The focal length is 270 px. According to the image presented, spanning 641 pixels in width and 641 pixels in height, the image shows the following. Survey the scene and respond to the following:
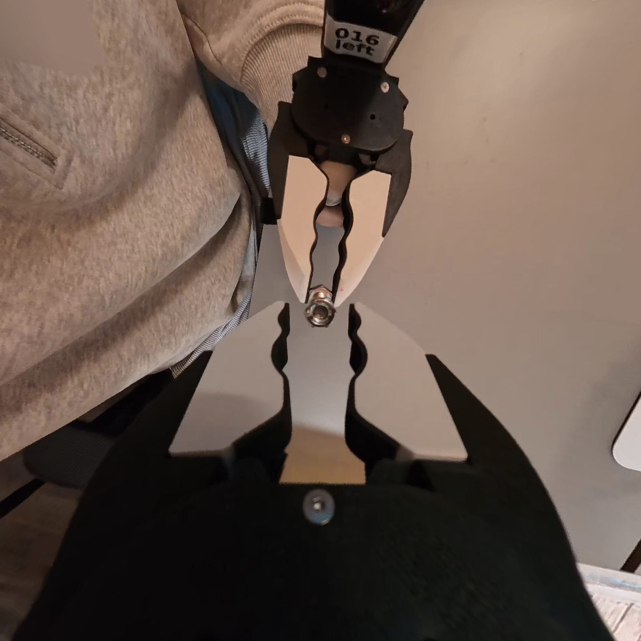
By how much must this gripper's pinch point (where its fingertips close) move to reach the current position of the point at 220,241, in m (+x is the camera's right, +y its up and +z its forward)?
(-0.116, 0.085, 0.167)

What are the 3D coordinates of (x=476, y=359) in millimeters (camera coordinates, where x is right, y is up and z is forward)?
(189, -48, 327)

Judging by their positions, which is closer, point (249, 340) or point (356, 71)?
point (249, 340)

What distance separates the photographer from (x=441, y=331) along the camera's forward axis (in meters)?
0.323

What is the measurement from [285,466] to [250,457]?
36.0 centimetres

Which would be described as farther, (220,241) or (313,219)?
(220,241)

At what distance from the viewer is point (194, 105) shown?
0.881 ft

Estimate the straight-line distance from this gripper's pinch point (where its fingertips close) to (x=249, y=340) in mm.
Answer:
55

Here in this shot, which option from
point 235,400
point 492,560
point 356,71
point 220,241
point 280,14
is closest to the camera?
point 492,560

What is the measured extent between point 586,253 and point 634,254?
0.048 meters

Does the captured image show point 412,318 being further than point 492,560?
Yes

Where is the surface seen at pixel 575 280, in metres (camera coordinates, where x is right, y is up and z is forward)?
(0.282, 0.045, 0.298)

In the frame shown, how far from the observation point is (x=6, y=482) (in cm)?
136.5

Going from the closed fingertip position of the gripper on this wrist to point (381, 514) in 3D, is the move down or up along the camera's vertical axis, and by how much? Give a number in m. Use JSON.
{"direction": "down", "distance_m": 0.043}

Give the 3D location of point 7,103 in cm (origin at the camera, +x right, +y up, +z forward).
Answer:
(-16.0, 11.1, 13.8)

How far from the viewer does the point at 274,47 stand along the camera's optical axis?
8.31 inches

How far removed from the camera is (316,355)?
1.121 ft

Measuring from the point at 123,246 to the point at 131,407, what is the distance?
33.3 centimetres

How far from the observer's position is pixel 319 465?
37.8cm

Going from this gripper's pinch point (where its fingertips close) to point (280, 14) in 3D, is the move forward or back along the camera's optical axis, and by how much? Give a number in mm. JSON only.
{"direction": "forward", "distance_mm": 52}

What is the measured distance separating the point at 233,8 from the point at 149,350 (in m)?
0.279

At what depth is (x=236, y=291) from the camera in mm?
365

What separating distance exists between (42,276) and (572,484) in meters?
0.586

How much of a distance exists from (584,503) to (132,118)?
0.648 metres

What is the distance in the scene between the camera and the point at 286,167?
172 millimetres

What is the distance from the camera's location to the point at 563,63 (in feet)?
0.834

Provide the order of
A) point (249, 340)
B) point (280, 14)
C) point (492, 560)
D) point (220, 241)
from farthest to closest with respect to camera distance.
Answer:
point (220, 241), point (280, 14), point (249, 340), point (492, 560)
